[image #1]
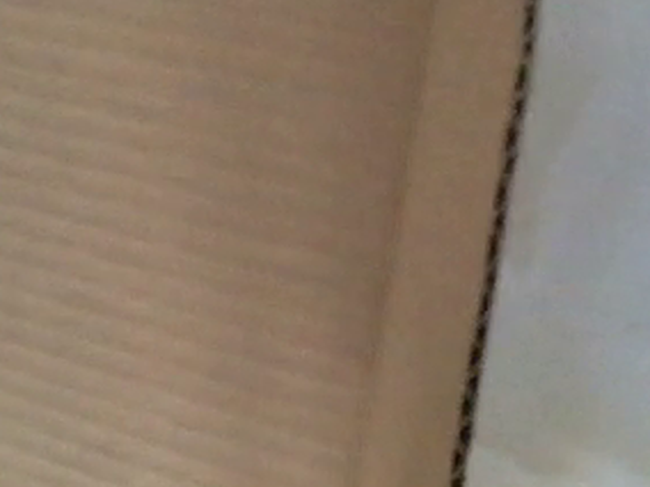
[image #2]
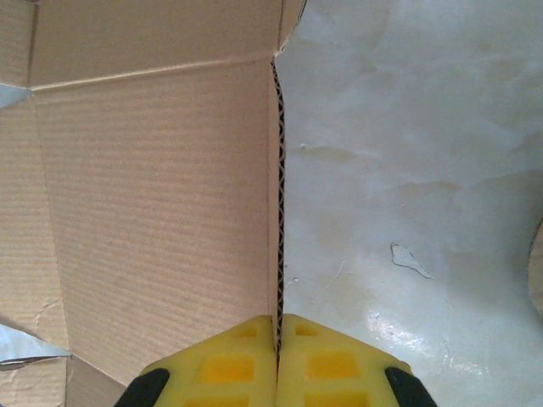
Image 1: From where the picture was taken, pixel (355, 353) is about 12 cm away.
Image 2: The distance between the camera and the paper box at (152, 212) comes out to 15 cm.
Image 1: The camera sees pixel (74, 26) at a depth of 13 cm.
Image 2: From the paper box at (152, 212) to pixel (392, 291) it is 10 cm.
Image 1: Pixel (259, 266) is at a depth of 12 cm.
